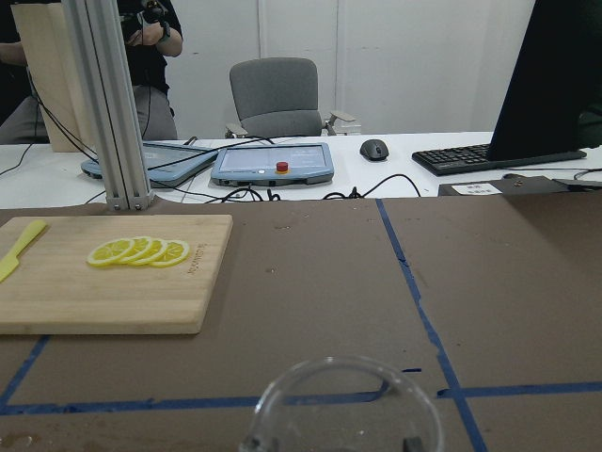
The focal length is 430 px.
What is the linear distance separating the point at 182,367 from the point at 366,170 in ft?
2.631

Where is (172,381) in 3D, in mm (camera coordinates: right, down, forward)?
(-118, 143, 395)

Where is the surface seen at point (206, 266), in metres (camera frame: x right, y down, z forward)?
(-0.115, 0.051, 0.525)

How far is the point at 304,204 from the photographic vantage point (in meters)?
0.714

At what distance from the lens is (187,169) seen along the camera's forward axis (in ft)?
3.494

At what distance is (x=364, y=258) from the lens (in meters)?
0.569

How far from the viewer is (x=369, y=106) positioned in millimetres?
2554

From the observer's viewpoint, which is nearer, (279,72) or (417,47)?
(279,72)

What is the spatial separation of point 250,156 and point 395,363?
81.5 centimetres

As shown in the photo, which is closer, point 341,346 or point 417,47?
point 341,346

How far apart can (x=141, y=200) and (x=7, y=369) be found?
1.058 ft

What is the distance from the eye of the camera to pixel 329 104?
2.533 meters

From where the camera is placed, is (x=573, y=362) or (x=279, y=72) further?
(x=279, y=72)

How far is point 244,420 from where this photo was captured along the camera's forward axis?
358 millimetres

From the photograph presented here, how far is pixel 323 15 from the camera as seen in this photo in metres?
2.312

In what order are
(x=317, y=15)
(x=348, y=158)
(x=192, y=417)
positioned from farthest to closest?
(x=317, y=15), (x=348, y=158), (x=192, y=417)

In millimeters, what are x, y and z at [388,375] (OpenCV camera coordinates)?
(79, 138, 397)

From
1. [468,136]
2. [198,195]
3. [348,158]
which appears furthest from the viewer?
[468,136]

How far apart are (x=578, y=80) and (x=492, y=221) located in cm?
31.6

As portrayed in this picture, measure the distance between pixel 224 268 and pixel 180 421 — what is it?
0.732 feet

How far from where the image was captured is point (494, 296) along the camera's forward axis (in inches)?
19.53

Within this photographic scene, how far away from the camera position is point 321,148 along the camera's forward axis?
1180 millimetres

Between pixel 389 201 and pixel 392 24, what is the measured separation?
1.966 m
